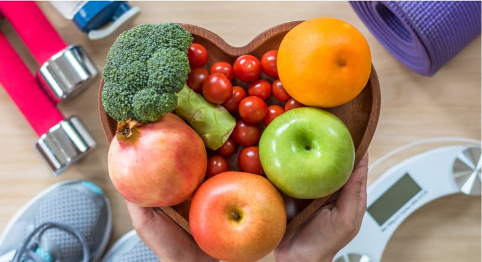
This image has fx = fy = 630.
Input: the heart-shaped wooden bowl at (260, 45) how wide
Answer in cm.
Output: 25.2 cm
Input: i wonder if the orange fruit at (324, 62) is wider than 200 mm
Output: no
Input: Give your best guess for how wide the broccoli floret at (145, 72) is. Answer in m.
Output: 0.093 m
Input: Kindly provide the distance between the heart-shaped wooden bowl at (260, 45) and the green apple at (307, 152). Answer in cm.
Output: 11.7 cm
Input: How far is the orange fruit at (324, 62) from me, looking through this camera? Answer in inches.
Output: 20.2 in
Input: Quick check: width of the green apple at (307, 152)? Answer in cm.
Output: 7.9 cm
